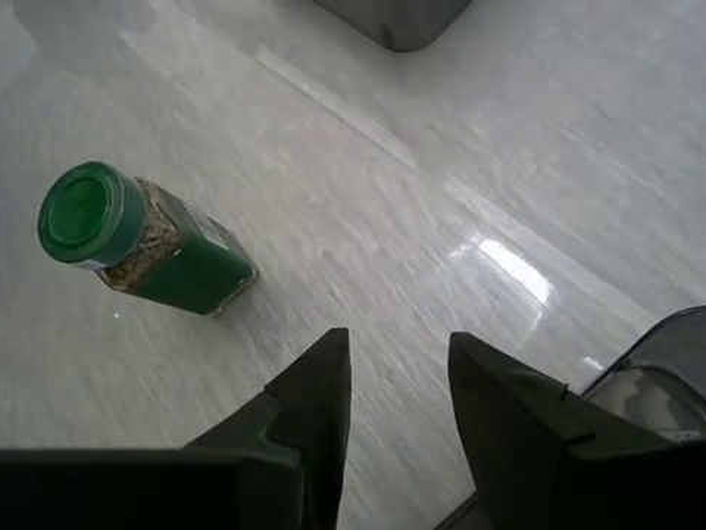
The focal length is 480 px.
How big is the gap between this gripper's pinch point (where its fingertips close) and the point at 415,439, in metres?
0.145

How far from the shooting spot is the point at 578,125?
253 mm

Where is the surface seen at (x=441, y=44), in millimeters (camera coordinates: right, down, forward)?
(55, -135, 291)

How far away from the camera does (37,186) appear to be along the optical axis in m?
0.365

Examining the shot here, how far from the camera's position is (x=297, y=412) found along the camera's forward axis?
0.066 m

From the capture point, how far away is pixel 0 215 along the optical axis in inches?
14.51

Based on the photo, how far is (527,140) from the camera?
0.259 meters

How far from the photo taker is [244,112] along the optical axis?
32.3 cm

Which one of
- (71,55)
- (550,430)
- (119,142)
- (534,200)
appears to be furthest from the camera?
(71,55)

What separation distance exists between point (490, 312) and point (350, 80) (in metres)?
0.171

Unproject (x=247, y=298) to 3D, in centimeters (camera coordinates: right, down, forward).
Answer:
(-6.3, 2.0, 28.5)

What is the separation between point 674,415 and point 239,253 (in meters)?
0.229

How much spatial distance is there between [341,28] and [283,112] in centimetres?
6.9

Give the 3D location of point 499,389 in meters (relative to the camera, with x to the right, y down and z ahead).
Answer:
(0.024, 0.020, 0.077)

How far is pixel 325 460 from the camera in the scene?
0.246ft

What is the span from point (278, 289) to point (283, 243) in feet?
0.092

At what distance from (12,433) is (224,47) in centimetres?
30.1

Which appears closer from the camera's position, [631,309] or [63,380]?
[631,309]

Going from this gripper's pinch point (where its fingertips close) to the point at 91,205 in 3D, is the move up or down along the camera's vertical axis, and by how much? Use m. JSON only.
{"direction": "up", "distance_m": 0.043}

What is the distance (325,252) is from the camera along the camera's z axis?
27.7cm

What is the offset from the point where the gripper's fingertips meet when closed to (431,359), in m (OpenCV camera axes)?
(0.029, 0.030, 0.135)

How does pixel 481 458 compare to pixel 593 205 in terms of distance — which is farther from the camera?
pixel 593 205

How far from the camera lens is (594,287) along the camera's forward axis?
23.0 cm

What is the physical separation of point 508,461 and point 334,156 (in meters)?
0.241

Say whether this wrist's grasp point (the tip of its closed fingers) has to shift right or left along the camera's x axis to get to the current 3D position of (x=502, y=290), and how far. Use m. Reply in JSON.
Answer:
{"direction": "right", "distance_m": 0.065}

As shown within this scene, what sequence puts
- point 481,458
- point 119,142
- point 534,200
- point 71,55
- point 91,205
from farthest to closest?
point 71,55 > point 119,142 > point 534,200 > point 91,205 > point 481,458

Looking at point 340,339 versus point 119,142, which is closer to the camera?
point 340,339
